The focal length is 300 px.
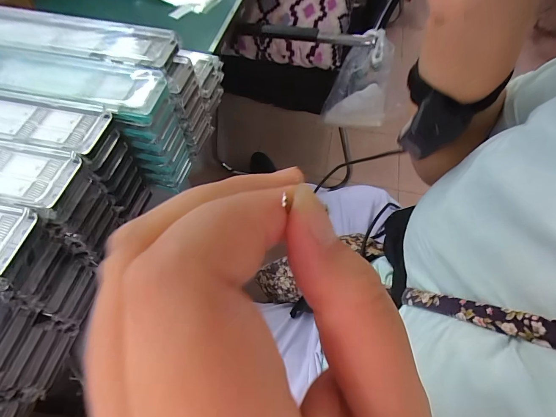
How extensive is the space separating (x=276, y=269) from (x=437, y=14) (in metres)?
0.339

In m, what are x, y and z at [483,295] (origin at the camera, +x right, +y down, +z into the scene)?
(0.123, 0.053, 0.179)

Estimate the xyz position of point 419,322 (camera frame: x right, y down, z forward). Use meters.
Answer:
(0.105, 0.084, 0.219)

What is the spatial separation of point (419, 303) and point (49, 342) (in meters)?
0.339

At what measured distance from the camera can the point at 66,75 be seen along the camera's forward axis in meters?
0.321

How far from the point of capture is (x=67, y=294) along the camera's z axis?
29.8 centimetres

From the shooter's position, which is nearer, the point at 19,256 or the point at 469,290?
the point at 469,290

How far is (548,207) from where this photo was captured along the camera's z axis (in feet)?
0.523

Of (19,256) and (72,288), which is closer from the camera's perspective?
(19,256)

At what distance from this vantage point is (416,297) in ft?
0.803

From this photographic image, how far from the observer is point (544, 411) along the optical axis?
11.8 cm

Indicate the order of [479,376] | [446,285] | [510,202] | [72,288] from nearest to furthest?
[479,376], [510,202], [446,285], [72,288]

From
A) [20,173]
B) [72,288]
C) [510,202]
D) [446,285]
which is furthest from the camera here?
[72,288]

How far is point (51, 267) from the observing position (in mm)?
271

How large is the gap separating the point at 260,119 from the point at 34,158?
747 millimetres

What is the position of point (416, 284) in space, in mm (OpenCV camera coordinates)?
(116, 64, 249)

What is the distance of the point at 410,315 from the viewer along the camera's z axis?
0.239 meters

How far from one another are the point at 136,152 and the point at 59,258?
0.137 metres

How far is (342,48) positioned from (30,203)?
67.2 cm

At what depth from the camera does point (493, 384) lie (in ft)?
0.450

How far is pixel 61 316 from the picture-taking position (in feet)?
0.953

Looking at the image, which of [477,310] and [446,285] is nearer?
[477,310]

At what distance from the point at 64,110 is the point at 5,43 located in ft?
0.458
